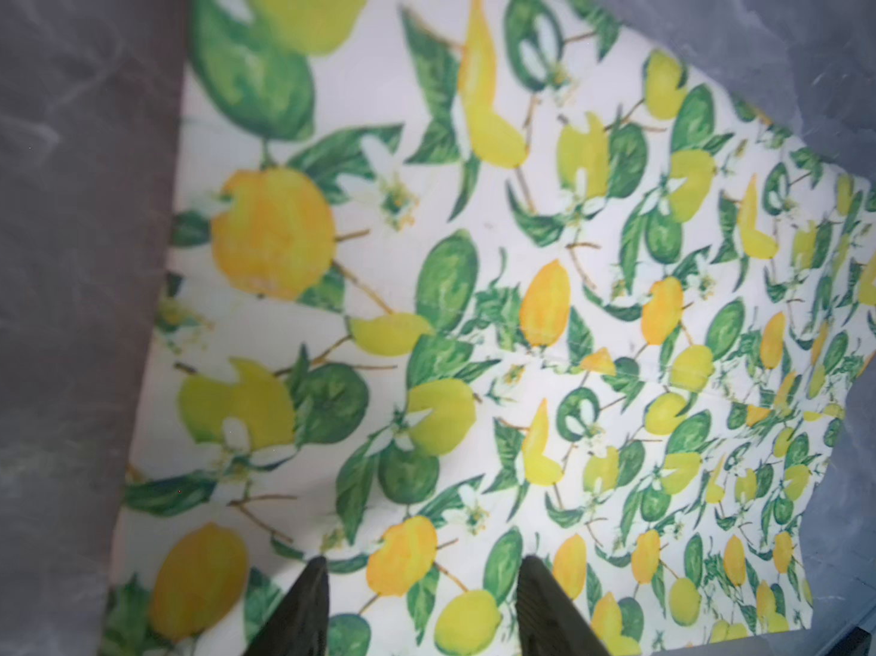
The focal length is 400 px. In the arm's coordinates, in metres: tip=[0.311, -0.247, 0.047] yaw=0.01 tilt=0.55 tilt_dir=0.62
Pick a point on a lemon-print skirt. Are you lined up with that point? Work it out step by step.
Lemon-print skirt: at (533, 299)
Where the gripper would land: (387, 532)
Gap right in the image ≈ 0.044 m
Gap up in the image ≈ 0.061 m
Image right, in the arm's axes = (cos(yaw), sin(yaw)) = (cos(0.01), sin(0.01)) = (1.000, 0.010)
Image up, in the arm's axes = (-sin(yaw), cos(yaw)) = (-0.010, 1.000)
Move = gap right × image right + gap up × image up = 0.044 × (1.000, 0.010) + 0.061 × (-0.010, 1.000) = (0.043, 0.061) m
Target = tip + move = (0.311, -0.247) + (0.043, 0.061) = (0.354, -0.186) m
Length of the move = √(0.043² + 0.061²) = 0.075 m
Lined up (within 0.02 m)? 0.075 ≥ 0.02, so no
